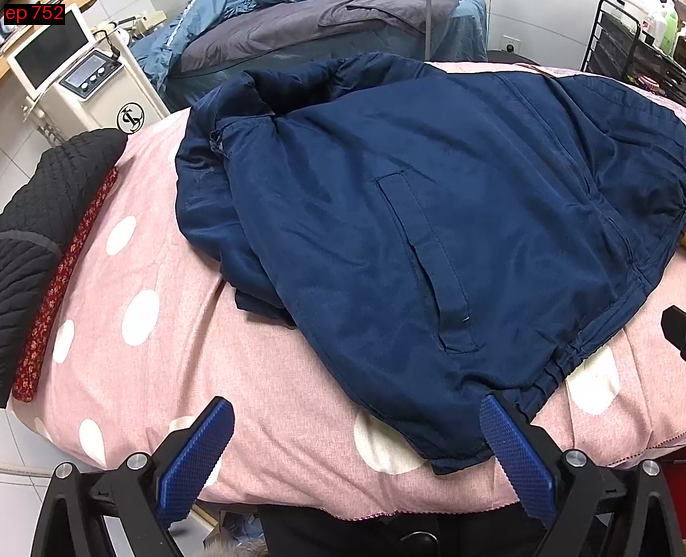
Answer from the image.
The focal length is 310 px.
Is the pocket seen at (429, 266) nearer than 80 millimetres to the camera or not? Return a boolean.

false

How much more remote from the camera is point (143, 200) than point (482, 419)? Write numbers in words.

two hundred seventy millimetres

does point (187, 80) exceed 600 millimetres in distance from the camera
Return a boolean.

true

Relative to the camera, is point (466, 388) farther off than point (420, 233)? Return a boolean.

false

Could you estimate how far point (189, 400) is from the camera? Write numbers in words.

two hundred fourteen millimetres

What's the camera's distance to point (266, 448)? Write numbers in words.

one hundred eighty-eight millimetres

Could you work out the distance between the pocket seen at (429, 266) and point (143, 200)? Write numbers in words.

four hundred six millimetres

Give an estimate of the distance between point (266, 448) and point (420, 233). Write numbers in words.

one hundred seventy-nine millimetres

